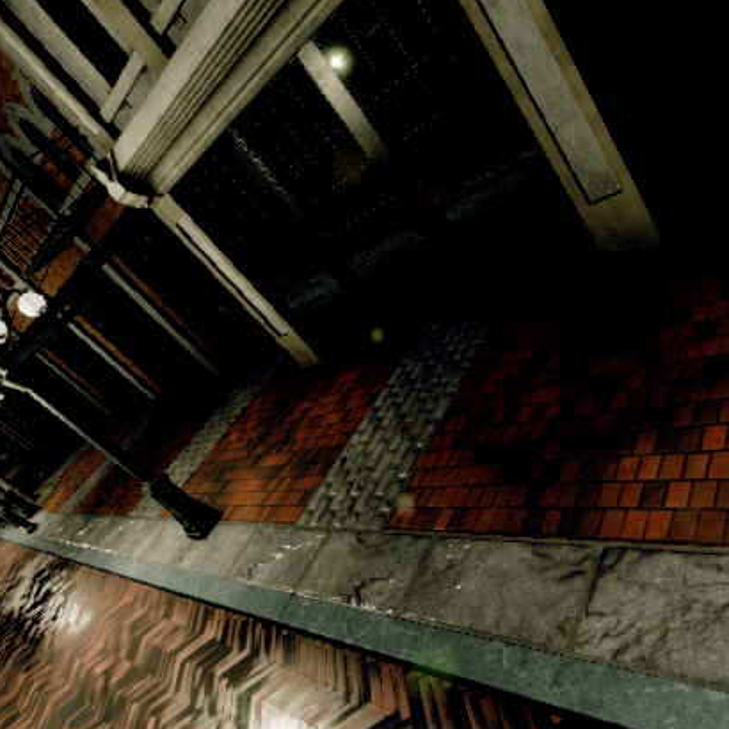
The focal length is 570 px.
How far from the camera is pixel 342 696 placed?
355 centimetres

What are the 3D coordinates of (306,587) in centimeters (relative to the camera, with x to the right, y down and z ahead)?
(-46, 180, 446)

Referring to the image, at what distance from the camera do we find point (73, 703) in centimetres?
591

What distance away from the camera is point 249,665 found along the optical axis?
4423mm

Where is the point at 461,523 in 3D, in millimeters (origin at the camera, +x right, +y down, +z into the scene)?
(683, 1126, 3875)

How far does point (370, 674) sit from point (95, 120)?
22.8 ft

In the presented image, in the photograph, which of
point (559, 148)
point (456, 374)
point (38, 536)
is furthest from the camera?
point (38, 536)

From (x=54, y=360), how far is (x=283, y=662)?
16.7 m

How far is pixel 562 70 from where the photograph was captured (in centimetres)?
426

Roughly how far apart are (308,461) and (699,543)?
4.28 m

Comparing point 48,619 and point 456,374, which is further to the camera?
point 48,619

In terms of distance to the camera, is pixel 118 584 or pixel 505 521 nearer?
pixel 505 521

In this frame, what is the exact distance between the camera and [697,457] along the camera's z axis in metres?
3.01

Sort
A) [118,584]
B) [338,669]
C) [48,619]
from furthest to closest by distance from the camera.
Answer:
[48,619] > [118,584] > [338,669]

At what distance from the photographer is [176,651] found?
532 centimetres

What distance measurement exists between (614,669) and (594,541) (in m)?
0.73

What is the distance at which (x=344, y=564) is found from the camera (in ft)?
14.3

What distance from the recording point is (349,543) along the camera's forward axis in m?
4.54

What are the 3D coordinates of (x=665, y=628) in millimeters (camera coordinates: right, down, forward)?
(1359, 1194, 2416)

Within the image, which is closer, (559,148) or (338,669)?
(338,669)

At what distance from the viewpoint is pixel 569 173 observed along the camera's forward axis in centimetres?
475

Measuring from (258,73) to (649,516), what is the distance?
16.3 ft

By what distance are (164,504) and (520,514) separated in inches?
171
